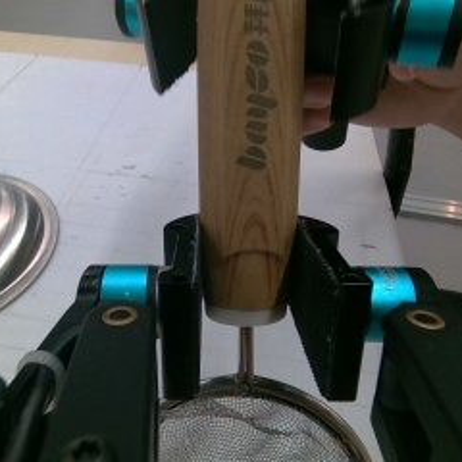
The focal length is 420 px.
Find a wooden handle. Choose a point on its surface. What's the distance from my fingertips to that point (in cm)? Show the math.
Where the fingertips would meet: at (241, 258), depth ≈ 11.4 cm
Wooden handle: at (249, 29), depth ≈ 8.0 cm
Ahead = object depth − fingertip depth = 8.0 − 11.4 = -3.4 cm
Right of the fingertips ≈ -0.1 cm
Down from the fingertips ≈ -4.6 cm
Straight-line distance = √(ahead² + right² + down²) = √((-3.4)² + (-0.1)² + (-4.6)²) = 5.7 cm
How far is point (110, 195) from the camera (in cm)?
32.1
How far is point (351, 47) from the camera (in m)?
0.084
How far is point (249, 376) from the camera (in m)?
0.092
